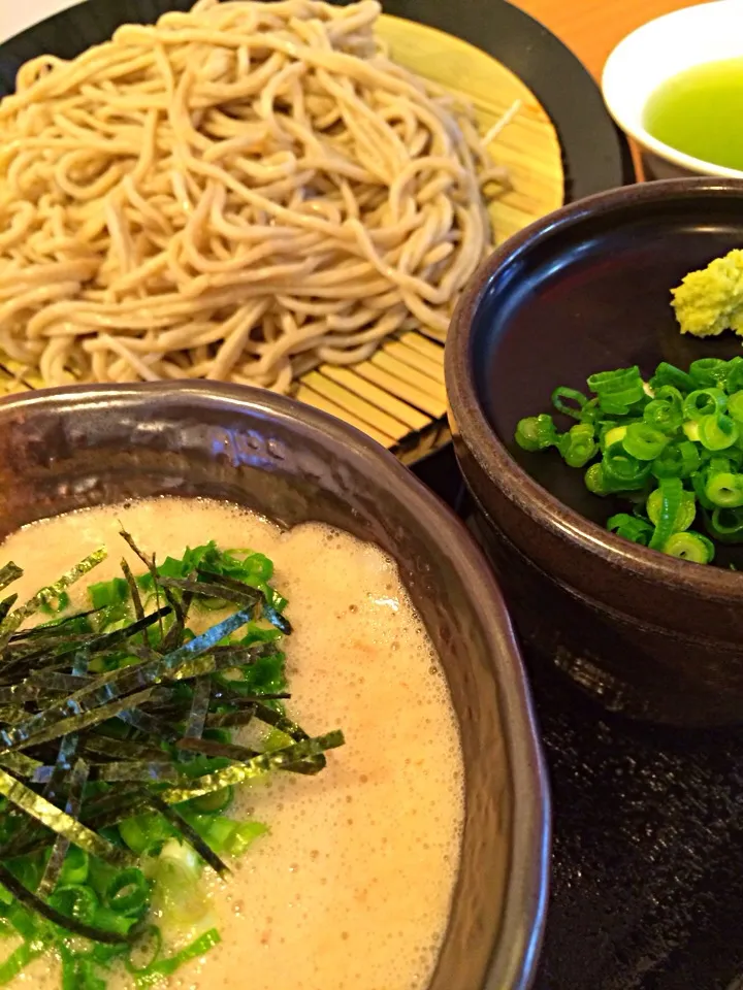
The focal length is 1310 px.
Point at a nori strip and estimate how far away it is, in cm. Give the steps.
Position in the image: (255, 767)
Opposite edges: (164, 798), (342, 736)
Apparent size = sqrt((342 - 164)**2 + (798 - 736)**2) = 188 px
True size ~ 3.3 cm
Depth = focal length * true size / apparent size = 1310 * 3.3 / 188 = 23.0 cm
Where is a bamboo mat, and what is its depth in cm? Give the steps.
Position in the image: (535, 191)
Opposite edges: (383, 441), (501, 64)
Apparent size = sqrt((501 - 383)**2 + (441 - 64)**2) = 395 px
True size ~ 11.8 cm
Depth = focal length * true size / apparent size = 1310 * 11.8 / 395 = 39.1 cm
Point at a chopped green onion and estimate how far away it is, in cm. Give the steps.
Position in the image: (178, 959)
Opposite edges: (136, 984), (219, 934)
Apparent size = sqrt((219 - 136)**2 + (984 - 934)**2) = 97 px
True size ~ 1.6 cm
Depth = focal length * true size / apparent size = 1310 * 1.6 / 97 = 21.6 cm
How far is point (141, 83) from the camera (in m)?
0.407
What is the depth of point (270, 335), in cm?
38.0
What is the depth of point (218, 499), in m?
0.285
